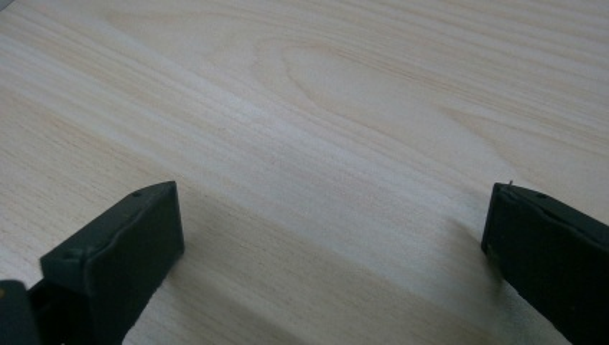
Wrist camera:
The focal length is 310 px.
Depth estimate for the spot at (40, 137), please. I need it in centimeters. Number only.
11.7
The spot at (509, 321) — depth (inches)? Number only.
3.5
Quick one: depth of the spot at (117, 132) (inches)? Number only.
4.7
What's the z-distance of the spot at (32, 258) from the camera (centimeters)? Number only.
9.7
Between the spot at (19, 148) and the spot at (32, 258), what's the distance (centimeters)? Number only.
4.5
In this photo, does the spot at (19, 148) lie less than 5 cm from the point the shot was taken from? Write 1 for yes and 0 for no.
0
